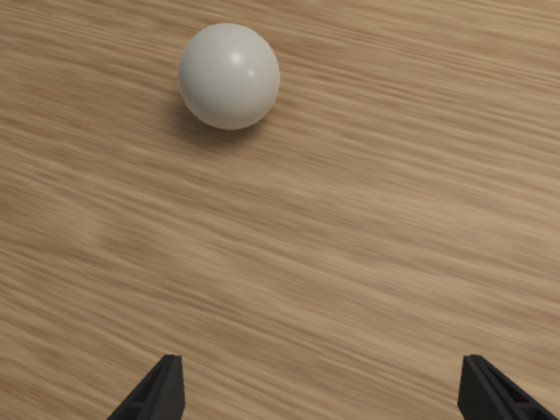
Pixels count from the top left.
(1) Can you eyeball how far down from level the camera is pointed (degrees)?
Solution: around 68 degrees
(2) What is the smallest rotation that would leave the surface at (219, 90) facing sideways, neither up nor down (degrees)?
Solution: around 40 degrees
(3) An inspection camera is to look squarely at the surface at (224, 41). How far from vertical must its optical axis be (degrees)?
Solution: around 7 degrees
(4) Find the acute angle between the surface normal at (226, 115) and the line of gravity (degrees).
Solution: around 82 degrees
